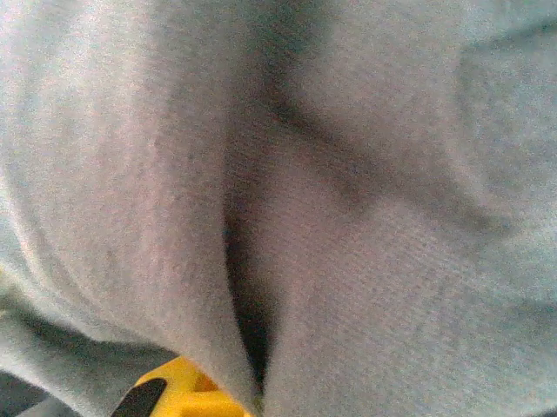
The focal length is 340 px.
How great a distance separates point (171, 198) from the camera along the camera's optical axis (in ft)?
0.192

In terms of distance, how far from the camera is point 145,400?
0.057 m

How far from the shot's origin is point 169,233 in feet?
0.193

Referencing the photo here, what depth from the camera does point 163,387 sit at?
6.1 cm

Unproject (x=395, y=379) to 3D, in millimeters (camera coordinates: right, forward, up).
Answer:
(17, 49, -24)

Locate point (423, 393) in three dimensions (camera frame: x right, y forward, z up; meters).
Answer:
(0.020, 0.048, -0.026)

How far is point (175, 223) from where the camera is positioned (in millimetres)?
59

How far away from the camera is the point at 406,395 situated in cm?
4.9

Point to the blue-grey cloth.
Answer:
(365, 226)

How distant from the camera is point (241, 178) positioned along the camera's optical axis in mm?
63

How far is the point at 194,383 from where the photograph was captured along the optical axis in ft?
0.205
